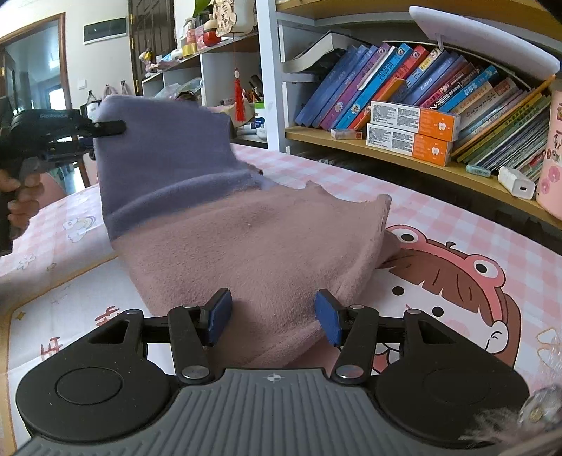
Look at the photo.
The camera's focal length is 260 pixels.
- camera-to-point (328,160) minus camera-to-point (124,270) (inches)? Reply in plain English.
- Roughly 12.2 in farther from the camera.
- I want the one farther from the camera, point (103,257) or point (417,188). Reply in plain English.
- Point (417,188) is further away.
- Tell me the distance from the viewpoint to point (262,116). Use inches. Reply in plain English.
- Its depth is about 24.9 in.
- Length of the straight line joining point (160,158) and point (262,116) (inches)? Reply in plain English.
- About 16.7 in apart.
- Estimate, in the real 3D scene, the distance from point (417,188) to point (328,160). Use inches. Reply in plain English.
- Close to 8.0 in.
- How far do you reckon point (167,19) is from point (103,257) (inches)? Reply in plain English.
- That's roughly 72.7 in.
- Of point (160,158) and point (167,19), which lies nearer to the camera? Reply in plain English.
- Point (160,158) is closer to the camera.
